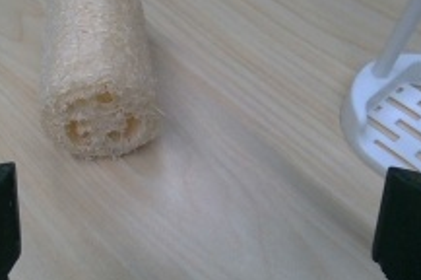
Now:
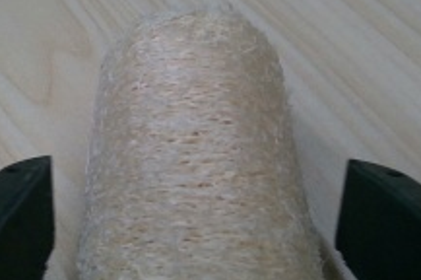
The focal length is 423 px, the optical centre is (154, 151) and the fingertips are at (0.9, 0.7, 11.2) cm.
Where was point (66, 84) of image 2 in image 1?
[30, 31]
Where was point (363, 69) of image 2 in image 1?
[199, 10]
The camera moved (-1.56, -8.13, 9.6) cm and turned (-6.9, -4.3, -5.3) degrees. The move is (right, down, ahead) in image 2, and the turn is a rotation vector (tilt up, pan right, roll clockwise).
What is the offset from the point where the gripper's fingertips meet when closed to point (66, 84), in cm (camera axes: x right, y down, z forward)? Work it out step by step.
Match in image 1: (30, 31)
Lens distortion: small
With the camera's turn undone = (30, 31) rotated by (6.9, 4.3, 5.3) degrees = (73, -33)
Shift in y = -33 - 84 = -117 px
Pixels from centre = -33 - 151 = -184 px
Depth = (focal length × move down - pixels from centre × move ahead) / shift = (423 × (-8.13) - (-184) × 9.6) / (-117) = (-3438.99 - (-1766.4)) / (-117) = -1672.59 / (-117) = 14.3 cm
Right of the camera = (x - centre x) × depth / focal length = (66 - 154) × 14.3 / 423 = -3.0 cm
Down from the camera = (y - centre y) × depth / focal length = (84 - 151) × 14.3 / 423 = -2.3 cm
From the fingertips = (right, down, depth) - fingertips = (-3.0, -2.3, 14.3) - (0.9, 0.7, 11.2) = (-3.9, -3.0, 3.1) cm
Between the fingers? no
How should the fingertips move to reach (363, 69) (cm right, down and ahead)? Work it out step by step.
Match in image 1: (199, 10)
Lens distortion: small
With the camera's turn undone = (199, 10) rotated by (6.9, 4.3, 5.3) degrees = (251, -45)
Shift in y = -45 - 69 = -114 px
Pixels from centre = -45 - 151 = -196 px
Depth = (focal length × move down - pixels from centre × move ahead) / shift = (423 × (-8.13) - (-196) × 9.6) / (-114) = (-3438.99 - (-1881.6)) / (-114) = -1557.39 / (-114) = 13.7 cm
Right of the camera = (x - centre x) × depth / focal length = (363 - 154) × 13.7 / 423 = 6.8 cm
Down from the camera = (y - centre y) × depth / focal length = (69 - 151) × 13.7 / 423 = -2.7 cm
From the fingertips = (right, down, depth) - fingertips = (6.8, -2.7, 13.7) - (0.9, 0.7, 11.2) = (5.9, -3.4, 2.5) cm
Between the fingers? no
